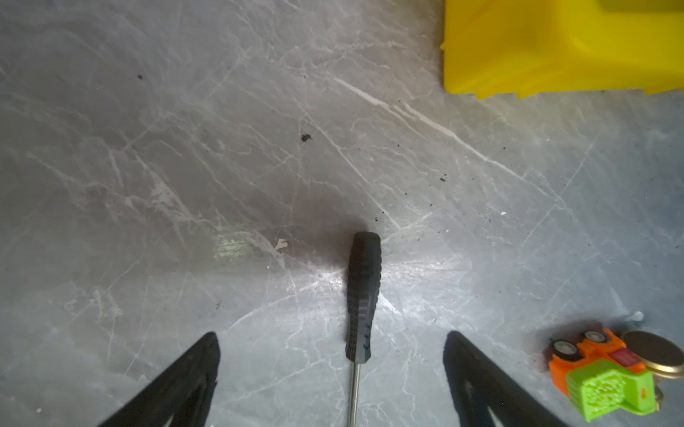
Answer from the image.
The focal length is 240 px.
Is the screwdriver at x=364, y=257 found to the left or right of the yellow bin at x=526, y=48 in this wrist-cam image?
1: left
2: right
1
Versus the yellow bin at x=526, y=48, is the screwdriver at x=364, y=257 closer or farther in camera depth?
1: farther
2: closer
1
